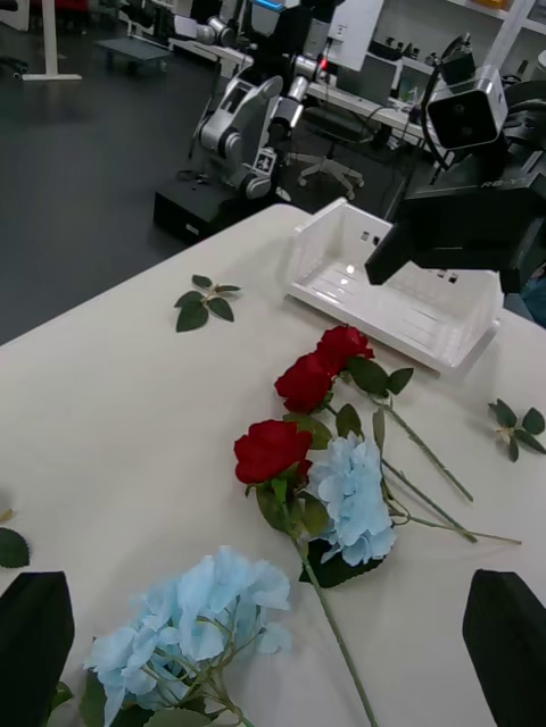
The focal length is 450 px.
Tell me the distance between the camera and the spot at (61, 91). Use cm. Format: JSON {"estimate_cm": 365.5}
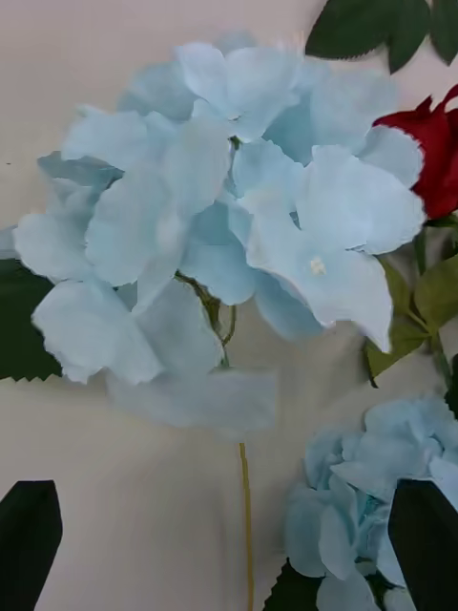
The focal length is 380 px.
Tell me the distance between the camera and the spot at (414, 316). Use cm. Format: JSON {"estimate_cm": 24.2}
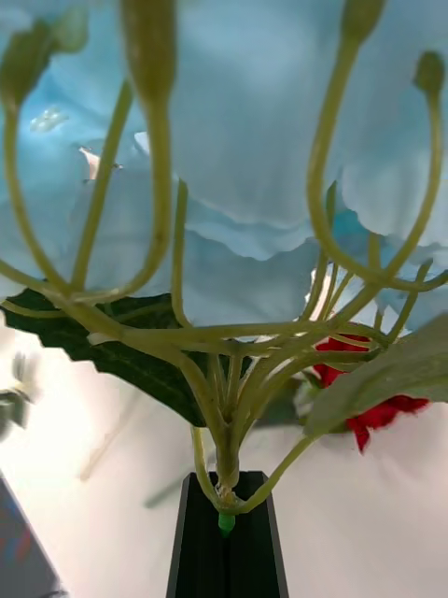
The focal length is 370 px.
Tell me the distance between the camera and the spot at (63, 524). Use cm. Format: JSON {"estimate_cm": 47.2}
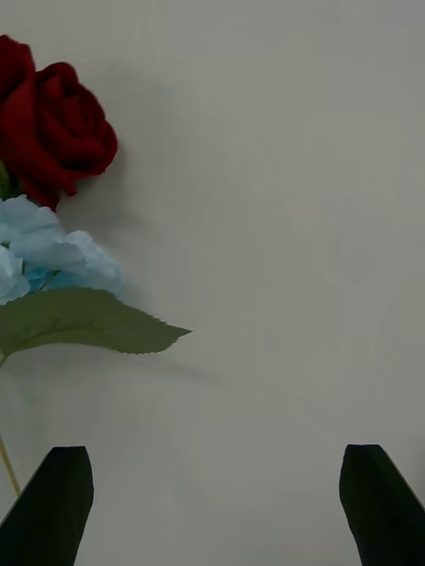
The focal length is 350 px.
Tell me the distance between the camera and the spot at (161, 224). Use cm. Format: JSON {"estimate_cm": 24.8}
